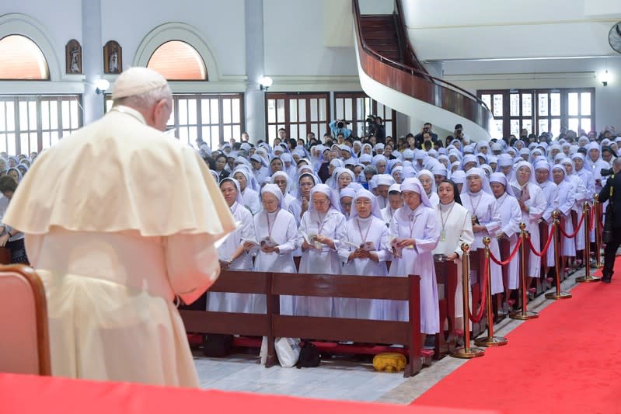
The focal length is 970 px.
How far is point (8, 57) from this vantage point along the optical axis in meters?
22.3

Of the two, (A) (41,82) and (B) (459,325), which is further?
(A) (41,82)

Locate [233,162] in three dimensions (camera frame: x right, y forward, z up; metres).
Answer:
(-1.35, 17.06, 0.78)

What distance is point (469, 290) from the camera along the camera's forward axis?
9.97m

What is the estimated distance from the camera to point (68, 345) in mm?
3762

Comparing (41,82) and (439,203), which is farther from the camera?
(41,82)

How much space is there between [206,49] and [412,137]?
7328 mm

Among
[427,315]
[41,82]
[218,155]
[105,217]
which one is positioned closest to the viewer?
[105,217]

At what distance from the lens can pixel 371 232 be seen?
384 inches

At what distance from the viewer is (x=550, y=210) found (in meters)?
13.5

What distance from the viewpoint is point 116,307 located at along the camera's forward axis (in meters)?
3.74

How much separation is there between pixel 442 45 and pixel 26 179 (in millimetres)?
23223

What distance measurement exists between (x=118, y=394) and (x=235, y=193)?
742cm

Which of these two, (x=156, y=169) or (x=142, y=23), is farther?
(x=142, y=23)

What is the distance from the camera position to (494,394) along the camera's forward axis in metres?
7.81

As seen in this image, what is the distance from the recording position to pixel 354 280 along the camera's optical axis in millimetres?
8891

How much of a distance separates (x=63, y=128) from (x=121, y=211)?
65.8 ft

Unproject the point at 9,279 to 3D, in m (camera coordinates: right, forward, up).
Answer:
(-1.05, 3.40, -0.25)

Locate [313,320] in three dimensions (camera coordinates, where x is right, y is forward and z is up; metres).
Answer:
(0.03, 9.20, -1.07)

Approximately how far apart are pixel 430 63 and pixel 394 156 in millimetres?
7704

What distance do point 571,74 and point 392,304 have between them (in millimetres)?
23172

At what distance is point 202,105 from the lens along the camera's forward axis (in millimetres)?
26281

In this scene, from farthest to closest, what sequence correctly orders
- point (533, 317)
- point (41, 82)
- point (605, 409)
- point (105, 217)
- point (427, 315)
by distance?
point (41, 82) → point (533, 317) → point (427, 315) → point (605, 409) → point (105, 217)
